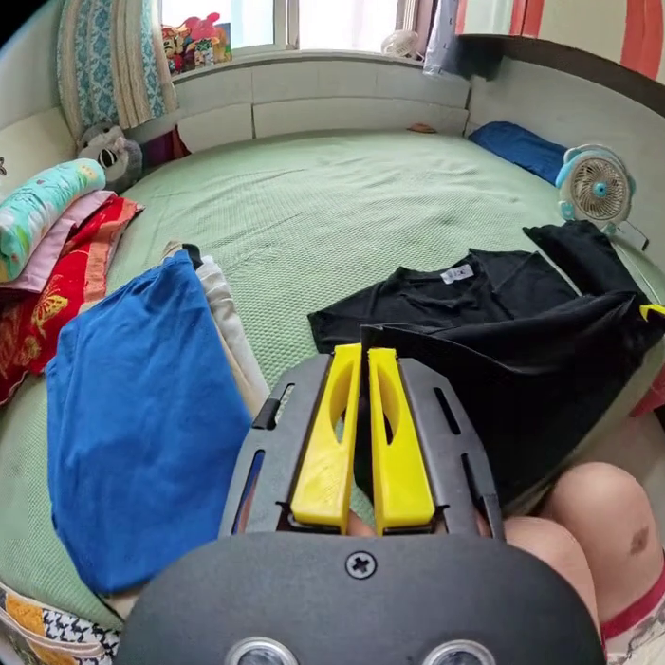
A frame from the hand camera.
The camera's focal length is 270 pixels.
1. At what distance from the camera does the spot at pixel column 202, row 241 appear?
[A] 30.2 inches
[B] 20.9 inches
B
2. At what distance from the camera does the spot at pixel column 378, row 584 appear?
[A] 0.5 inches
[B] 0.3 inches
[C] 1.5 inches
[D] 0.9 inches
C
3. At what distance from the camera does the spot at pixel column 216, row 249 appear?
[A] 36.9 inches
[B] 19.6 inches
B
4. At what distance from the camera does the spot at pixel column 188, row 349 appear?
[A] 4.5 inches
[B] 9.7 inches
B
